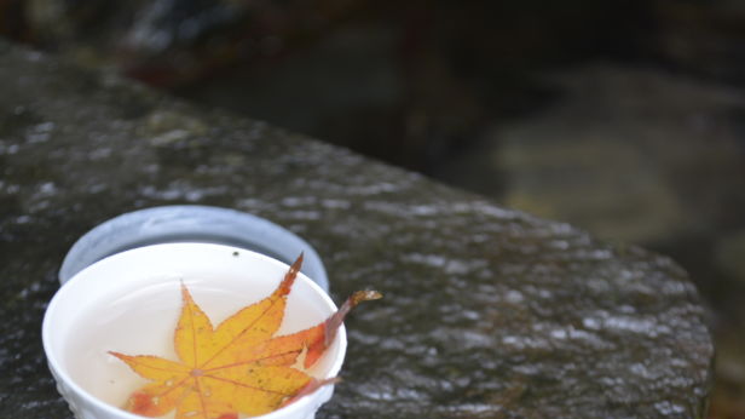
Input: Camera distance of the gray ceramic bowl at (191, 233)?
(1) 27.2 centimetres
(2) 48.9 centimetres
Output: (2)
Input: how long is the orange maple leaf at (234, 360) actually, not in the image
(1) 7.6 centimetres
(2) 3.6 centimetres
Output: (1)
